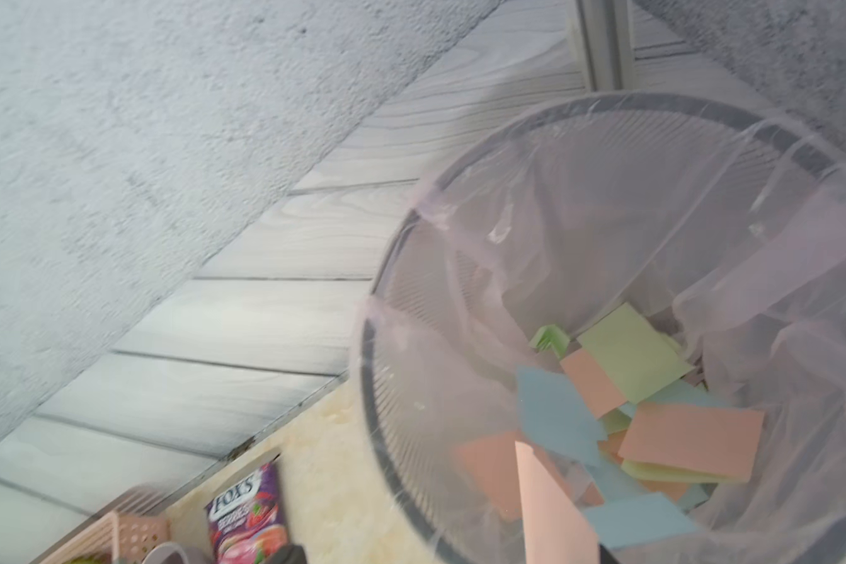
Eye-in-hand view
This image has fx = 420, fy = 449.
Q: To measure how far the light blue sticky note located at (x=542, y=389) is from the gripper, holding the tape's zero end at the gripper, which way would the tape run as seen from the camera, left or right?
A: Right.
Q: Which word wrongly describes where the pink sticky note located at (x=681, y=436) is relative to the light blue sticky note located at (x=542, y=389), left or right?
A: Left.
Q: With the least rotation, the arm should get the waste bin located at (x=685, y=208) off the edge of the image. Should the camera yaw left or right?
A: Left.
